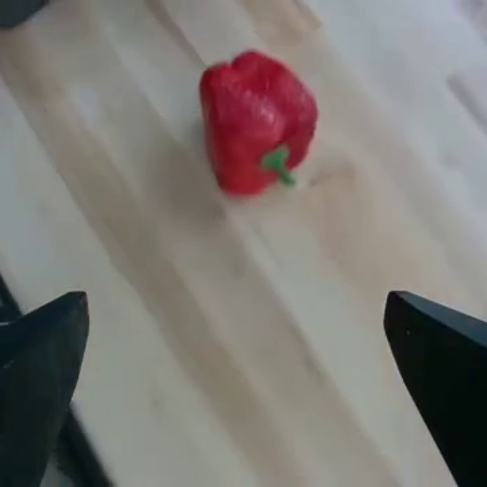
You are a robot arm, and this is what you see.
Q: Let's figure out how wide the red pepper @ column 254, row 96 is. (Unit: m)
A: About 0.061 meters
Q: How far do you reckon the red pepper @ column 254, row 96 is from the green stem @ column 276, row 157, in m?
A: About 0.035 meters
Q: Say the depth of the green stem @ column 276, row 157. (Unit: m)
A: About 0.245 meters
